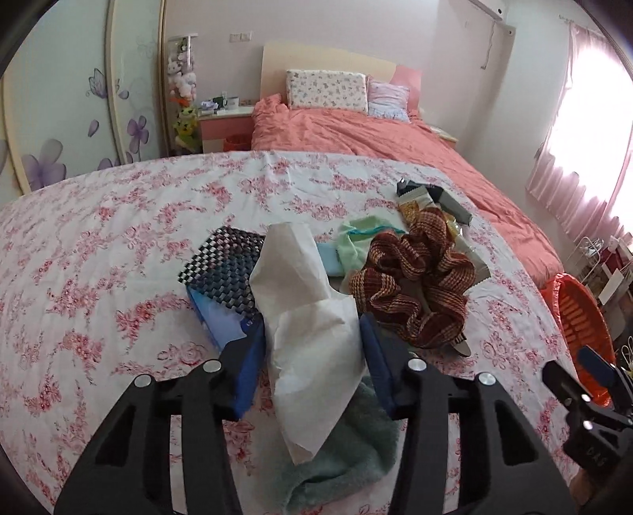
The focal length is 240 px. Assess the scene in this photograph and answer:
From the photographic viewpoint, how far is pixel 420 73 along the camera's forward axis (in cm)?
173.4

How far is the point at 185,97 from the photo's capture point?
4.743 feet

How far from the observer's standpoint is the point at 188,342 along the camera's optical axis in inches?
5.64

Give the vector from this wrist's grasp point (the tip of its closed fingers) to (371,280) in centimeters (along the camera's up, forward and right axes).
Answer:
(2.1, 2.6, 3.7)

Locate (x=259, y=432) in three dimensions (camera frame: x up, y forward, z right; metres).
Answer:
(-0.099, 0.111, -0.032)

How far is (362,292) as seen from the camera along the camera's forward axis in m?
0.157

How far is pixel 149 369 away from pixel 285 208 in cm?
20.3

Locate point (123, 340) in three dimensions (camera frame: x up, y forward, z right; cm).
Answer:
(-6.0, 13.1, -14.1)

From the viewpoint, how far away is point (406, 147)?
4.372 ft

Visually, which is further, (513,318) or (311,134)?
(311,134)

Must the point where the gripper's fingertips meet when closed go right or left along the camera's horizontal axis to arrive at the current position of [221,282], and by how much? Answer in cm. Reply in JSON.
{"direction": "left", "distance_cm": 6.3}

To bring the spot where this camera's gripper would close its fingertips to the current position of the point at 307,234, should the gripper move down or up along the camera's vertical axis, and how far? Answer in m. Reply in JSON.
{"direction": "up", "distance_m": 0.047}

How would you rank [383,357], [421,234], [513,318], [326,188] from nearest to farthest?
[383,357] → [421,234] → [513,318] → [326,188]

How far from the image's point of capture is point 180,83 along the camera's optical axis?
1338mm

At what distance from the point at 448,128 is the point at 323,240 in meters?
3.013

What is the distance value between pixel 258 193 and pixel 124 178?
24.3 centimetres

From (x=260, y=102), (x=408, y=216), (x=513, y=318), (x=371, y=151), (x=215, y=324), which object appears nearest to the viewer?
(x=215, y=324)

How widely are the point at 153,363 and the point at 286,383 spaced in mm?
106

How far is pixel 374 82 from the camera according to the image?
5.573 feet

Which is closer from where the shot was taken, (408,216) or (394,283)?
(394,283)

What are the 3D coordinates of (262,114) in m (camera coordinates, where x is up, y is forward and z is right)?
(0.971, 1.407, -0.352)

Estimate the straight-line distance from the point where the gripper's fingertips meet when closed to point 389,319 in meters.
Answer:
0.054

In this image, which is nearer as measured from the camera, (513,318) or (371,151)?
(513,318)

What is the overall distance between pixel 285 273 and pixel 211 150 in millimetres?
1977

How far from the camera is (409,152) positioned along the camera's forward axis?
4.172 feet

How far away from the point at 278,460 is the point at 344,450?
1.50 inches

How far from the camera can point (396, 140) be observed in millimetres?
1408
